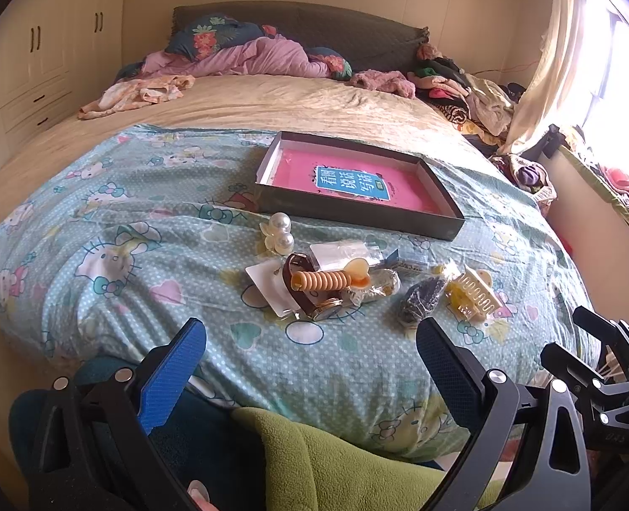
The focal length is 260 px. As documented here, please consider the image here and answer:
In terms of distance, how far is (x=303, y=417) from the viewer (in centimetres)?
20.2

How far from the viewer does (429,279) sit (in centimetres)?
27.7

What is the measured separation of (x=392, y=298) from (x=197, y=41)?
150.4 centimetres

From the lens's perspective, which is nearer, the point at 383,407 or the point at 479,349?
the point at 383,407

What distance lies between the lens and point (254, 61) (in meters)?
1.165

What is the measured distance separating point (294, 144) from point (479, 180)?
49.0 cm

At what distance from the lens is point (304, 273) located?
0.749 feet

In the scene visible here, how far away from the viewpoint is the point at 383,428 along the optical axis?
21.0 centimetres

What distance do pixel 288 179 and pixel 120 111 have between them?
84.6 centimetres

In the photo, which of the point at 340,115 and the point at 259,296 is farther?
the point at 340,115

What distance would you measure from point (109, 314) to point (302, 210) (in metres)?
0.258

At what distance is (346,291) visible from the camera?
260 mm

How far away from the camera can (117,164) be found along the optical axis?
370 millimetres

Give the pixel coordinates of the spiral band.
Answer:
(320, 280)

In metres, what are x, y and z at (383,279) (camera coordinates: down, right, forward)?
(0.026, 0.074, 0.271)

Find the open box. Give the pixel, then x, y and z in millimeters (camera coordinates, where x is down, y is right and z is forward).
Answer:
(352, 184), at (-117, 63, 410)

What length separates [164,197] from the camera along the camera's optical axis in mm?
329

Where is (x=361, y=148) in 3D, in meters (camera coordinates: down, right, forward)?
(-0.216, 0.095, 0.484)

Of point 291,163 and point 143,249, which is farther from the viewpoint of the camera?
point 291,163
